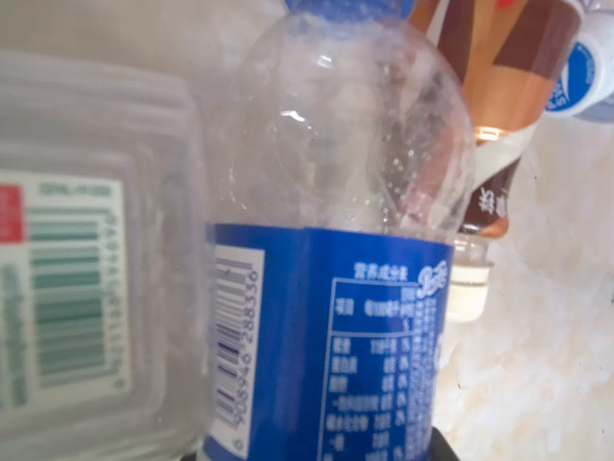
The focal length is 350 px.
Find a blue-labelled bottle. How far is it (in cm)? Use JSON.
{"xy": [338, 289], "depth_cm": 5.7}
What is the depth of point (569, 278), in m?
0.200
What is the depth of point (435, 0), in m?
0.101
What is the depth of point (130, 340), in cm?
10.0
